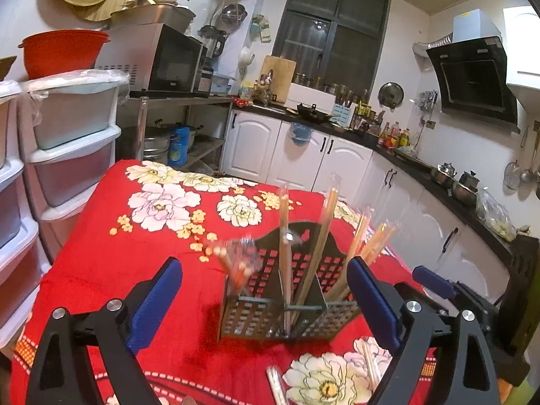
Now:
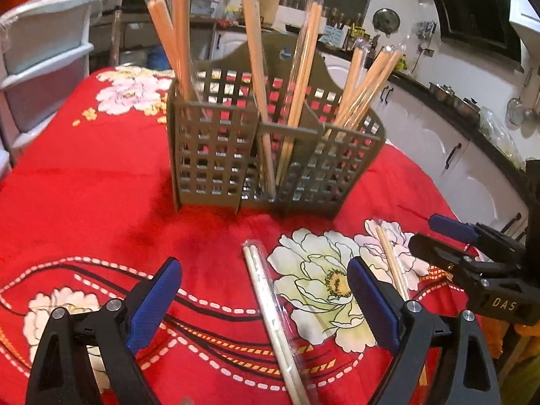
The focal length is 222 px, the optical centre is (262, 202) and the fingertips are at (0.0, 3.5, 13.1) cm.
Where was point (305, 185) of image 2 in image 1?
[311, 329]
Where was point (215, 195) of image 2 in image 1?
[247, 335]
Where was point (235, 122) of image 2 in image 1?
[268, 307]
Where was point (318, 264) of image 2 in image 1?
[316, 378]
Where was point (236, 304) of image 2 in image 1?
[262, 404]
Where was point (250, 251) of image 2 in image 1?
[271, 372]
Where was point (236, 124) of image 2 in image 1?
[268, 308]
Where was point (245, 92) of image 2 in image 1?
[272, 262]
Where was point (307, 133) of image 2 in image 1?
[314, 309]
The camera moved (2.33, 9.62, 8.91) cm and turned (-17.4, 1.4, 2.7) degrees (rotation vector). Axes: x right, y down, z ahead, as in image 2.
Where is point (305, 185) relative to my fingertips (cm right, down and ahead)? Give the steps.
In image 1: (311, 329)
Lens distortion: too large to triangulate
Estimated depth ≈ 20.3 cm
Right of the camera = (x - centre x) * depth / focal length = (305 - 262) * 20.3 / 222 = 3.9 cm
Down from the camera = (y - centre y) * depth / focal length = (185 - 202) * 20.3 / 222 = -1.6 cm
Offset = (right, down, depth) - fingertips = (3.9, -1.6, 20.3) - (0.0, 3.5, 13.1) = (3.9, -5.1, 7.2) cm
Between the fingers? no
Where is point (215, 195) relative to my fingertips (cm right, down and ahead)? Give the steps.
In image 1: (247, 335)
Lens distortion: too large to triangulate
Estimated depth ≈ 20.1 cm
Right of the camera = (x - centre x) * depth / focal length = (215 - 262) * 20.1 / 222 = -4.3 cm
Down from the camera = (y - centre y) * depth / focal length = (195 - 202) * 20.1 / 222 = -0.6 cm
Offset = (right, down, depth) - fingertips = (-4.3, -0.6, 20.1) - (0.0, 3.5, 13.1) = (-4.3, -4.1, 7.0) cm
Between the fingers? no
